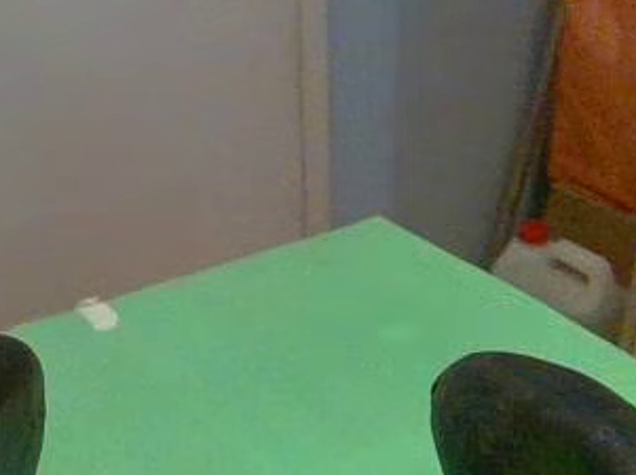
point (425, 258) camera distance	23.4 inches
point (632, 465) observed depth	2.9 inches
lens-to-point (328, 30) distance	40.4 inches
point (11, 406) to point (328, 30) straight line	38.4 inches
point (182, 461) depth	16.6 inches
